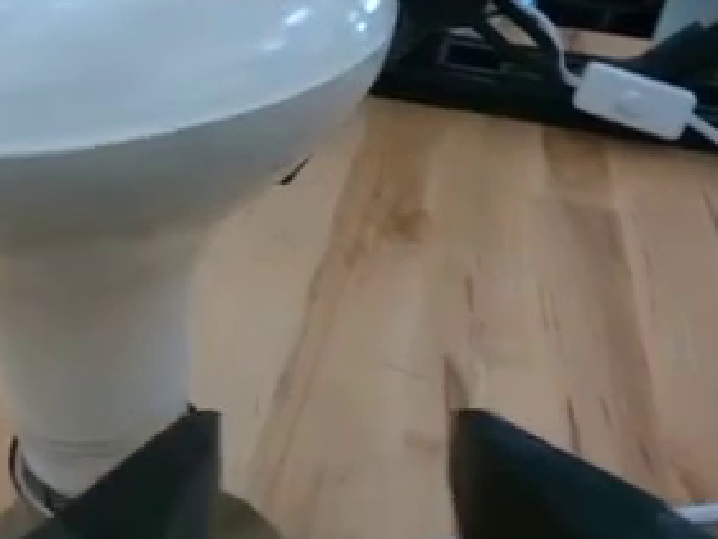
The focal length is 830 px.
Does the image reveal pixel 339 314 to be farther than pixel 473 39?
No

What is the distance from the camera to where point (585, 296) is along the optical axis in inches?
14.52

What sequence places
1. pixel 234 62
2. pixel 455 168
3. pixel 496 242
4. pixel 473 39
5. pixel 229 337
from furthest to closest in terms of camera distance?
pixel 473 39 > pixel 455 168 > pixel 496 242 > pixel 229 337 > pixel 234 62

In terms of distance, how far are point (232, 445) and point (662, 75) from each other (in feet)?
1.130

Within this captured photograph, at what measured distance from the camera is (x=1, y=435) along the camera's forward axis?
0.846 feet

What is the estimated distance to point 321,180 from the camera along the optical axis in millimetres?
422

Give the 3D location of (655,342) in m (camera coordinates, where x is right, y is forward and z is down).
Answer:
(0.119, 0.350, 0.030)

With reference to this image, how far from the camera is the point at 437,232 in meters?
0.397

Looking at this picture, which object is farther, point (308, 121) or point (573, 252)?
point (573, 252)

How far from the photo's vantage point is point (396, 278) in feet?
1.182

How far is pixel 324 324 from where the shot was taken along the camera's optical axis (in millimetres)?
329

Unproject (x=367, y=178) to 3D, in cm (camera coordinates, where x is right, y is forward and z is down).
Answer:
(0.3, 43.1, -4.6)

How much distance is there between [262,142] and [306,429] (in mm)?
202

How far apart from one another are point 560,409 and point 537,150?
0.692 feet

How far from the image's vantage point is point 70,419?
0.131m

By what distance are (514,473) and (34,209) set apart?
57 millimetres

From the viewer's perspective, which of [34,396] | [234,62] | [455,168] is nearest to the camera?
[234,62]

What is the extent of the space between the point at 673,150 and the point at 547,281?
180 mm

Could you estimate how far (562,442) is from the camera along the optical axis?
0.964ft

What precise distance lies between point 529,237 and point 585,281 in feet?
0.123

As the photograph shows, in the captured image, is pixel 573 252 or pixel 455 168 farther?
pixel 455 168

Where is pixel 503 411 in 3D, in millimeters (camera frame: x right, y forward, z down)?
(51, 303, 51)

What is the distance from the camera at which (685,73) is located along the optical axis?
484mm
